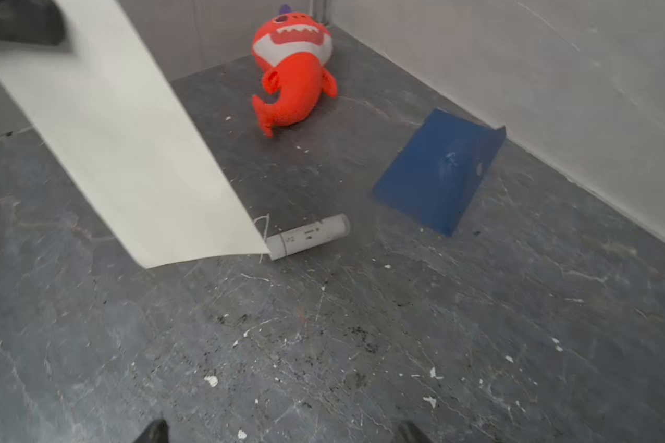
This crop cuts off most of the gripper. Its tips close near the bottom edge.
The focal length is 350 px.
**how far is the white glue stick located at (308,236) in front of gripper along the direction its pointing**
0.286 m.

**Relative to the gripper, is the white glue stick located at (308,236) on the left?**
No.

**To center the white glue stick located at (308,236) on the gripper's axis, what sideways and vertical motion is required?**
0.032 m right; 0.090 m down.

